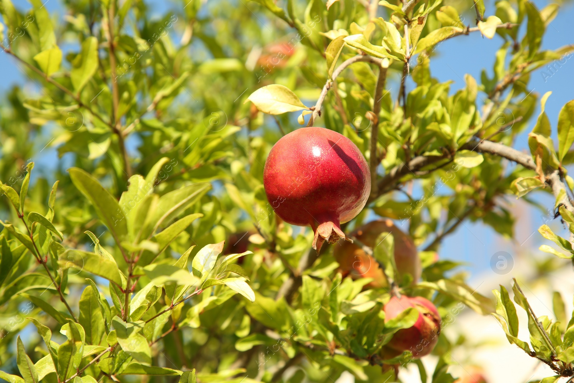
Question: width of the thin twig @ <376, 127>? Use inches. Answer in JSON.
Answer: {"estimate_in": 0.2}

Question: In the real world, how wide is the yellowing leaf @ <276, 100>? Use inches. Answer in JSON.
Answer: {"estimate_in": 0.9}

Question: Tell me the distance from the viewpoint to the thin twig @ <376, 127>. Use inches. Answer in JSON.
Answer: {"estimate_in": 20.9}

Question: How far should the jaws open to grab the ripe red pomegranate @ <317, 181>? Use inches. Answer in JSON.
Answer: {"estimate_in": 3.0}

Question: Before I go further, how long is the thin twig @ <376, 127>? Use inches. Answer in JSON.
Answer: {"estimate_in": 4.3}

